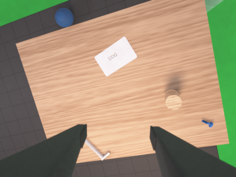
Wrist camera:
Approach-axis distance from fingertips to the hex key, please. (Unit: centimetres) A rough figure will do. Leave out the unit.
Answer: 31
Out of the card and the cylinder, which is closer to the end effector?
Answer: cylinder
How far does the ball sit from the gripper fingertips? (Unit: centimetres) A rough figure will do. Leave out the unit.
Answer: 33
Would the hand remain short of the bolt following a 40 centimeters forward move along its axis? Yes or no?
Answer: no
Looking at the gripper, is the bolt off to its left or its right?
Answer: right
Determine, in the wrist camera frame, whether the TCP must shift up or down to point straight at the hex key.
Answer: down
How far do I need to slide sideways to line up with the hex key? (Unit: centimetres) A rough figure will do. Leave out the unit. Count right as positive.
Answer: -6
